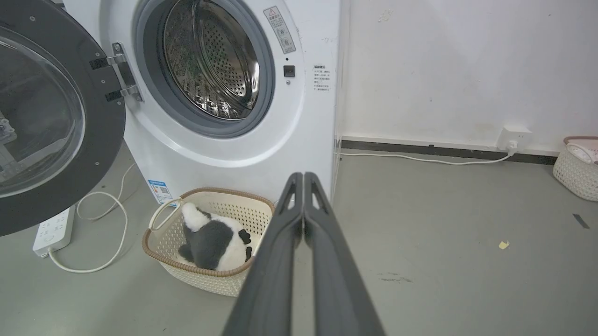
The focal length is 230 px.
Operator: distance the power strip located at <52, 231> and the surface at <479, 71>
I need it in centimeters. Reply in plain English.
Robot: Looks like 160.2 cm.
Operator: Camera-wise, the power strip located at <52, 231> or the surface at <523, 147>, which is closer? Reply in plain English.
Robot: Pretty sure it's the power strip located at <52, 231>.
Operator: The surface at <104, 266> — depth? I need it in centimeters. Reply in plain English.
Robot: The camera is 64.8 cm from the surface at <104, 266>.
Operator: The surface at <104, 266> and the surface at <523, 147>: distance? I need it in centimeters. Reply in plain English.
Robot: Looks like 154.6 cm.
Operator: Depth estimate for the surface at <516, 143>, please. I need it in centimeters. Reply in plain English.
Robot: 88.3 cm.
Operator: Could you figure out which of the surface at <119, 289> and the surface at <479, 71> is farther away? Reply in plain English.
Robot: The surface at <479, 71> is farther.
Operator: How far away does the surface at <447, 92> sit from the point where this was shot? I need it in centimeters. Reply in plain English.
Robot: Maybe 88.1 cm.
